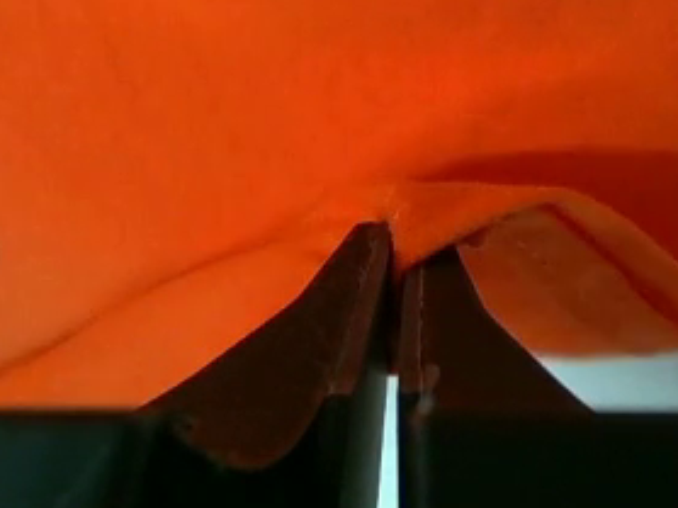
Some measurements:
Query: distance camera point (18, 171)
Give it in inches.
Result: 9.5 inches
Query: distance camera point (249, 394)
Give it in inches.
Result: 3.4 inches
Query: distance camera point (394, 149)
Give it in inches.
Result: 7.1 inches
